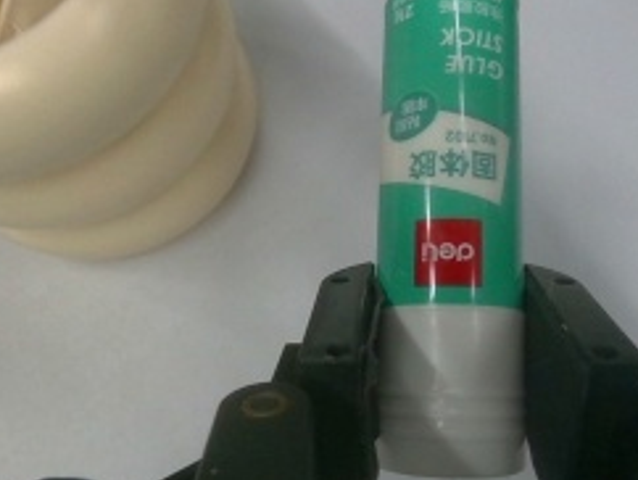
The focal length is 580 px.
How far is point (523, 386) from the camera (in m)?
0.093
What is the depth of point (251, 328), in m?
0.194
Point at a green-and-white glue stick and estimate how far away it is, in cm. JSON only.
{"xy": [449, 257], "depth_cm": 9.1}
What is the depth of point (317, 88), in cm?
21.4
